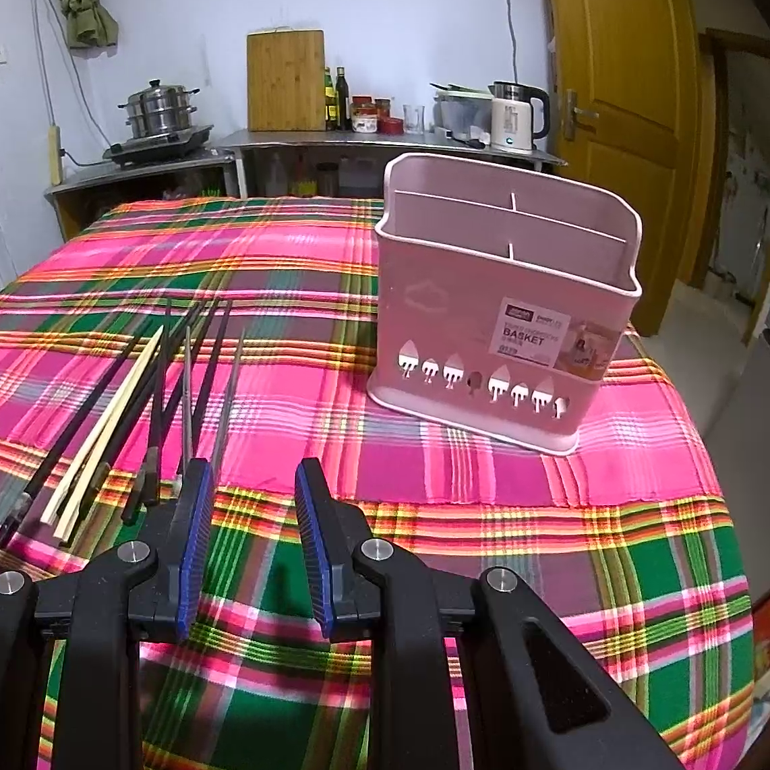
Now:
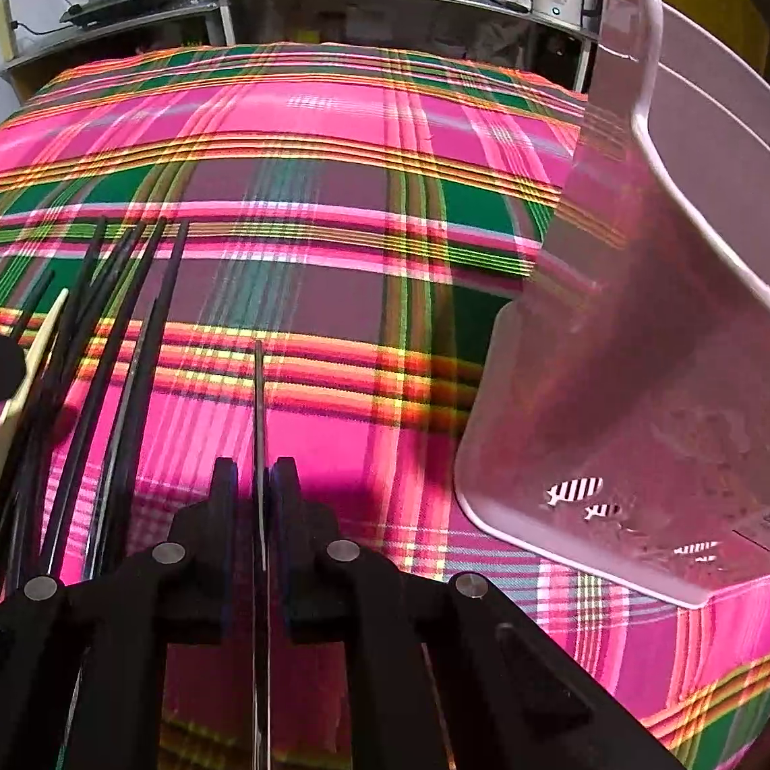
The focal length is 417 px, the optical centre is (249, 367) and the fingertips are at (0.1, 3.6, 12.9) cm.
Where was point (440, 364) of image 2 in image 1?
[360, 349]
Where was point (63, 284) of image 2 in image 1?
[159, 325]
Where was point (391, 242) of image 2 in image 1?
[339, 306]
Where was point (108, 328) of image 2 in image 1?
[192, 342]
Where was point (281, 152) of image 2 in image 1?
[282, 266]
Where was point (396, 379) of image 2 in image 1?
[337, 354]
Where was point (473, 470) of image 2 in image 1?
[374, 378]
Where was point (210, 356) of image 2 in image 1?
[247, 350]
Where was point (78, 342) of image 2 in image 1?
[174, 348]
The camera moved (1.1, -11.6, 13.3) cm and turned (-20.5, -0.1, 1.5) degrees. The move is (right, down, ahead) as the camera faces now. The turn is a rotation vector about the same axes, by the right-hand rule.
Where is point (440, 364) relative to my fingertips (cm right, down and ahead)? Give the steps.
In image 1: (360, 349)
Lens distortion: small
Corrected for the turn = (360, 349) rotated by (20.5, 0.1, -1.5) degrees = (368, 187)
Shift in y = 187 - 364 = -177 px
Pixels from centre = 187 - 367 = -180 px
Depth = (focal length * move down - pixels from centre * move ahead) / shift = (417 * (-11.6) - (-180) * 13.3) / (-177) = (-4837.2 - (-2394)) / (-177) = -2443.2 / (-177) = 13.8 cm
Right of the camera: about 6.8 cm
Down from the camera: about -0.1 cm
Offset = (right, down, depth) - fingertips = (6.8, -0.1, 13.8) - (0.1, 3.6, 12.9) = (6.7, -3.7, 0.9) cm
If I closed now, would that point be between the fingertips? no
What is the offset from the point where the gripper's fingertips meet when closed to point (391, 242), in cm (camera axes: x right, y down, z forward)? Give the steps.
In image 1: (339, 306)
Lens distortion: small
Corrected for the turn = (339, 306) rotated by (20.5, 0.1, -1.5) degrees = (348, 135)
Shift in y = 135 - 242 = -107 px
Pixels from centre = 135 - 367 = -232 px
Depth = (focal length * move down - pixels from centre * move ahead) / shift = (417 * (-11.6) - (-232) * 13.3) / (-107) = (-4837.2 - (-3085.6)) / (-107) = -1751.6 / (-107) = 16.4 cm
Right of the camera: about 6.0 cm
Down from the camera: about -5.3 cm
Offset = (right, down, depth) - fingertips = (6.0, -5.3, 16.4) - (0.1, 3.6, 12.9) = (5.9, -8.9, 3.5) cm
If I closed now, would that point be between the fingertips? no
